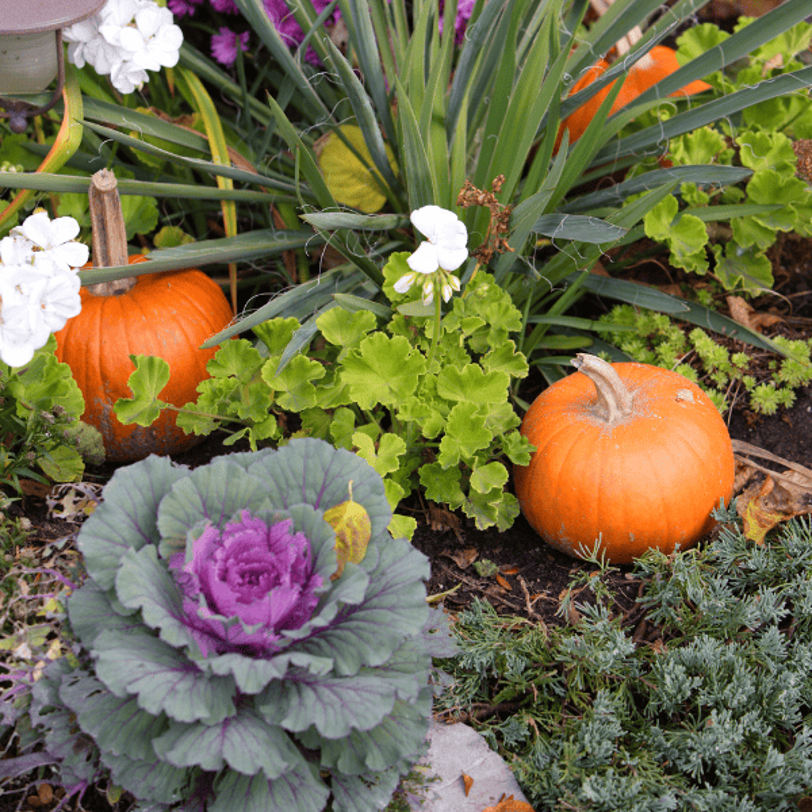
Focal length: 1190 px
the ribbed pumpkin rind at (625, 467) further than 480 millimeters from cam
yes
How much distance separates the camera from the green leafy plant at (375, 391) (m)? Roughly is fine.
1.12
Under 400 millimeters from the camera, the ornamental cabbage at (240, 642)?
no
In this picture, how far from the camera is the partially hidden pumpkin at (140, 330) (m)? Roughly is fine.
1.22
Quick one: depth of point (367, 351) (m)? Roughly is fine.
1.11
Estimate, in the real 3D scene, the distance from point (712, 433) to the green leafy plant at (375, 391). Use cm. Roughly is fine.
33
